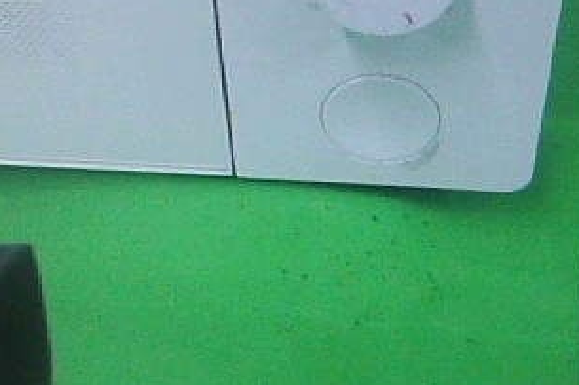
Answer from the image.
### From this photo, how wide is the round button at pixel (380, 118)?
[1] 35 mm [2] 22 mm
[1]

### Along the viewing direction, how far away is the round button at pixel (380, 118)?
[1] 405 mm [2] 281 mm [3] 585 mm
[2]

